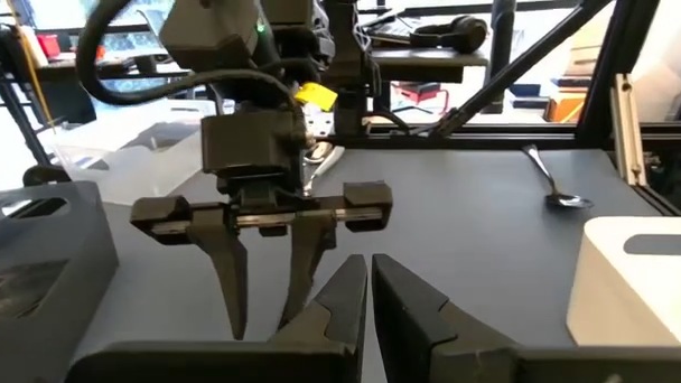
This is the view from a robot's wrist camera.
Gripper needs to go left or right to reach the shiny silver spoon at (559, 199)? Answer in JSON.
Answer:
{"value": "right"}
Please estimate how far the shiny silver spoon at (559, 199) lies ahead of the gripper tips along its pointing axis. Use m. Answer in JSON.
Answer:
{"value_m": 0.285}
